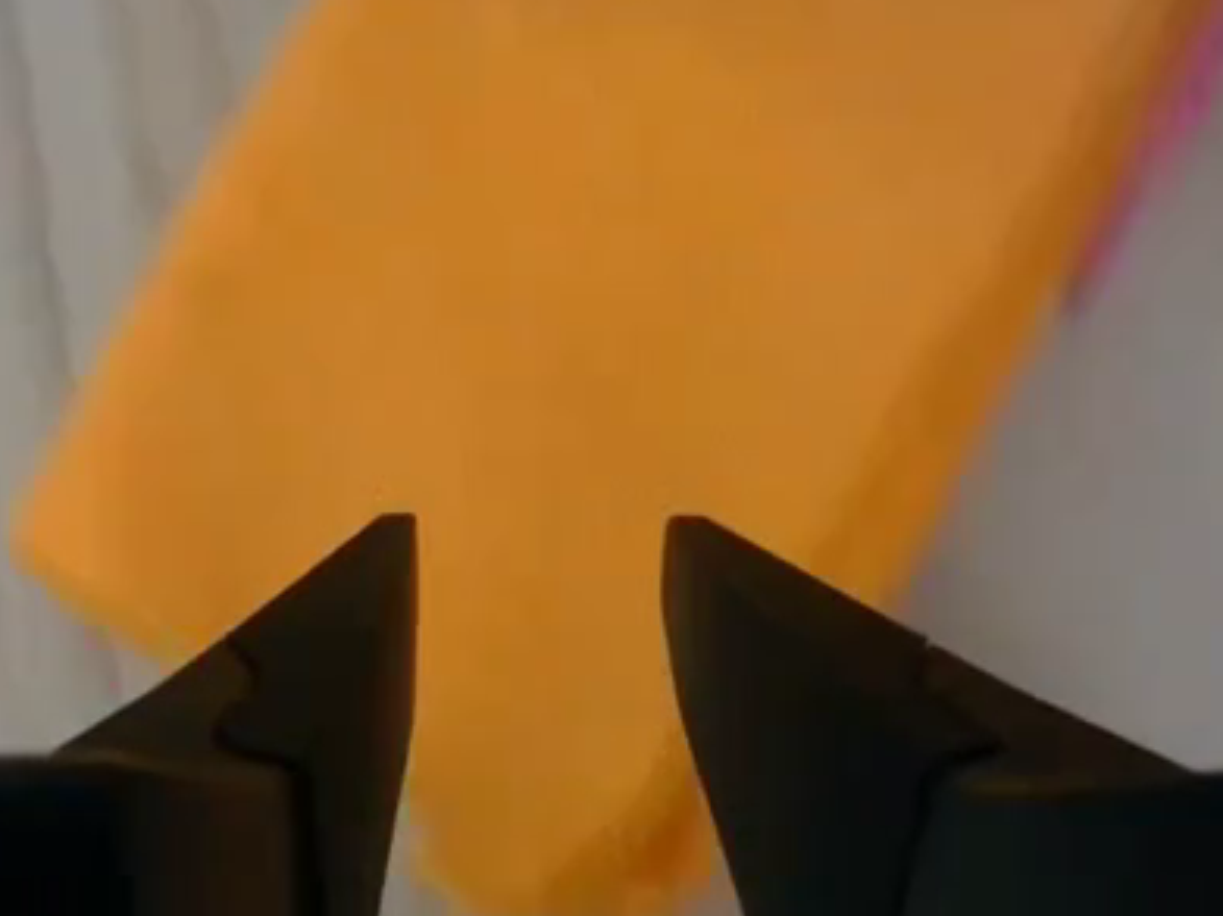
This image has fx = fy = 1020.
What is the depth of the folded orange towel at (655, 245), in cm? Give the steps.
True size ≈ 14.9 cm
Endpoints: (295, 40), (977, 429)
Size in pixels = √((977 - 295)² + (429 - 40)²) = 785 px
Distance = focal length × true size / size in pixels = 1020 × 14.9 / 785 = 19.4 cm
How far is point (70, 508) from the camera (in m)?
0.204
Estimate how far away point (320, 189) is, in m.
0.199
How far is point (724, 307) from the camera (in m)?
0.175
